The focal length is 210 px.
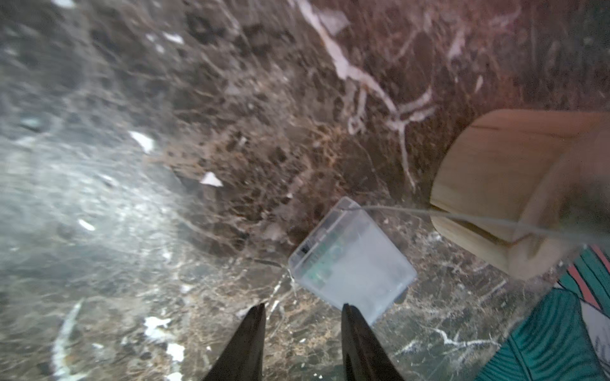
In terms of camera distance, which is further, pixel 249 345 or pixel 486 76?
pixel 486 76

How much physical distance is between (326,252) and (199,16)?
4.31 inches

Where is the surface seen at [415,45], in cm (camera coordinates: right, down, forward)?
(5.9, -7.2, 11.0)

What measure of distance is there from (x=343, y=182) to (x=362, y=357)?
79mm

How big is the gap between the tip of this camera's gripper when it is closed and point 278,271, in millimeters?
37

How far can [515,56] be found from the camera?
5.37 inches

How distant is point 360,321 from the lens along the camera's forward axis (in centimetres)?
8.2

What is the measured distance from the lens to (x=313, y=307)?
150mm

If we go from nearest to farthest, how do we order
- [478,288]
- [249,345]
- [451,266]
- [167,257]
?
[249,345], [167,257], [451,266], [478,288]

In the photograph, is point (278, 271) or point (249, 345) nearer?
point (249, 345)

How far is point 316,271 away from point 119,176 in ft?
0.32

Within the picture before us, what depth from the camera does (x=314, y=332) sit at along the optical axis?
0.16 meters

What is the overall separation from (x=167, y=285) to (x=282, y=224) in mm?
64

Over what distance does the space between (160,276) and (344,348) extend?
0.09m

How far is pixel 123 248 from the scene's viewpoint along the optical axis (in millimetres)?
95

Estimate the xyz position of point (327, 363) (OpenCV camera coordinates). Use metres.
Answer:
(0.021, 0.130, 0.178)

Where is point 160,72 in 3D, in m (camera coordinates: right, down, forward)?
(-0.053, -0.043, 0.079)

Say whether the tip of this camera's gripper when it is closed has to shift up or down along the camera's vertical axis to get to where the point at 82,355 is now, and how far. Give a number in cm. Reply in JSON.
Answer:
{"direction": "down", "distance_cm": 2.2}

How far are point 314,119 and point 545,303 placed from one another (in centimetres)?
48.9

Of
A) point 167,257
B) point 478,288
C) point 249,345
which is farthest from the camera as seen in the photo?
point 478,288

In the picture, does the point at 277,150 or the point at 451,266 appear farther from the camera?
the point at 451,266

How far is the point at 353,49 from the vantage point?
100mm

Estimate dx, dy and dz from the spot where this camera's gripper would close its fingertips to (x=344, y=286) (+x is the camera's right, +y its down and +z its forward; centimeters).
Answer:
(2.4, 0.0, 3.2)

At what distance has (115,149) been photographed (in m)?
0.08

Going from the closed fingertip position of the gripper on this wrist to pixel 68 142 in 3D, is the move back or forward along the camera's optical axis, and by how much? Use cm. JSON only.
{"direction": "back", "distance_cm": 1.8}

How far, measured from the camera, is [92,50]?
2.81 inches

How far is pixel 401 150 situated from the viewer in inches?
5.11
